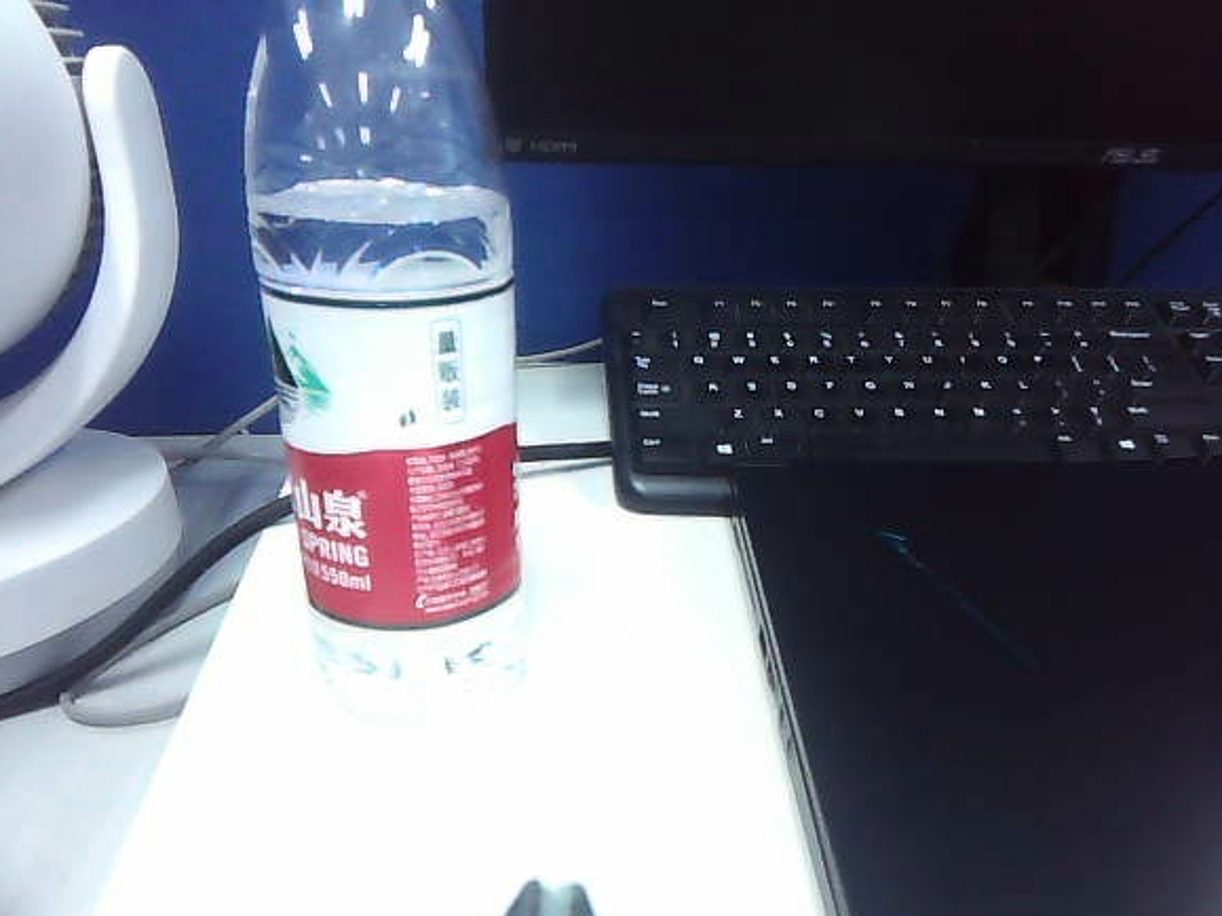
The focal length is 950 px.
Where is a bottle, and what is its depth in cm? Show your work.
Pixel: (372, 169)
Edges: (273, 359), (514, 332)
Span in pixels = √((514 − 273)² + (359 − 332)²) = 243 px
True span ≈ 6.1 cm
Depth = focal length × true span / span in pixels = 950 × 6.1 / 243 = 23.8 cm
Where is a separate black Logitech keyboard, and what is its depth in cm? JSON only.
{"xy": [724, 378], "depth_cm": 45.8}
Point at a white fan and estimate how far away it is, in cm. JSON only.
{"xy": [68, 526], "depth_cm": 38.4}
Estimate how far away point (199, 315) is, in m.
0.584
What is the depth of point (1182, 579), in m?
0.319
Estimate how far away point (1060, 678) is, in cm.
26.9
